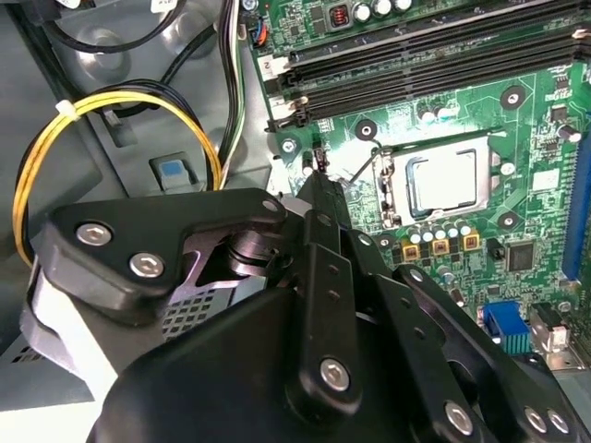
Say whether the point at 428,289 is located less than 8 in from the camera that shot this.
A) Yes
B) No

A)

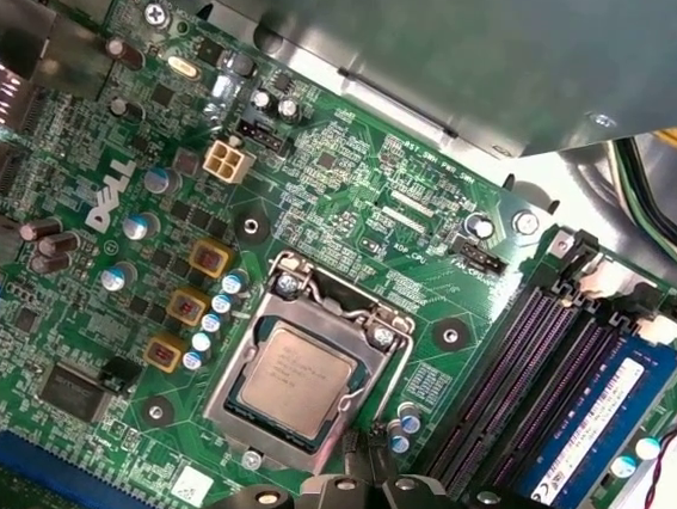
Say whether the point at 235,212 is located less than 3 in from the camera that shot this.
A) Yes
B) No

B)

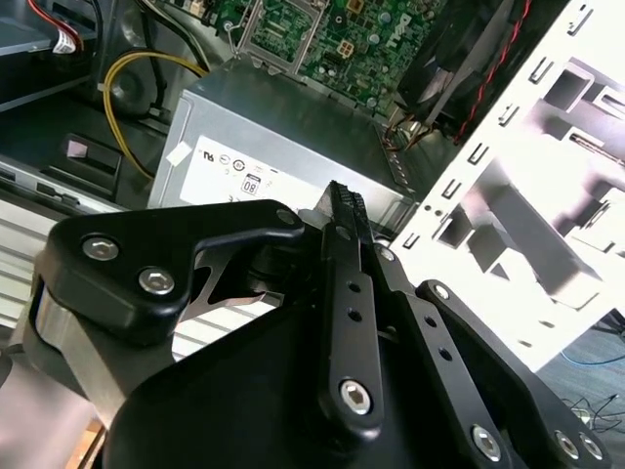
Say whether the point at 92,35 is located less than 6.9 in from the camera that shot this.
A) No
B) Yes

A)

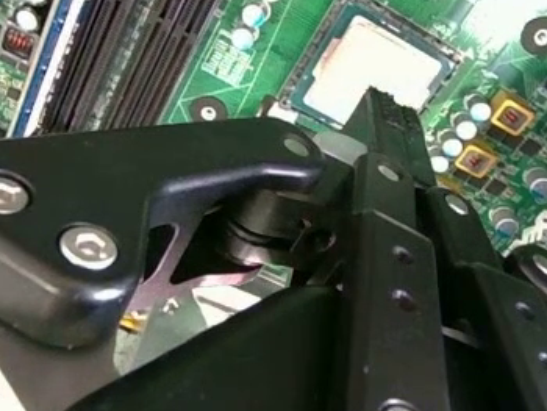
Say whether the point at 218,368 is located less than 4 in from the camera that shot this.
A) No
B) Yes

B)

